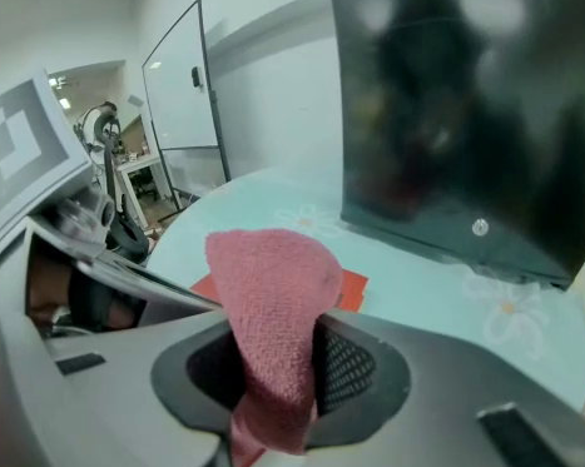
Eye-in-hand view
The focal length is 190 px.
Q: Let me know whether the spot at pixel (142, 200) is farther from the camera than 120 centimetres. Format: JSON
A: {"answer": true}
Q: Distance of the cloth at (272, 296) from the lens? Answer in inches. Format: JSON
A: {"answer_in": 2.7}
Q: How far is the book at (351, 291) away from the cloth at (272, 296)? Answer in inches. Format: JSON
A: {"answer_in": 5.7}
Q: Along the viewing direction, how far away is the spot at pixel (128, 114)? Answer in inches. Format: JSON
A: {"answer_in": 79.6}
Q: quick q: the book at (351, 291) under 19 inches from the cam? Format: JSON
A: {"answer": true}
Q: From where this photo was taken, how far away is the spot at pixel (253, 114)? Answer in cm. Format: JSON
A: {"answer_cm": 101.9}
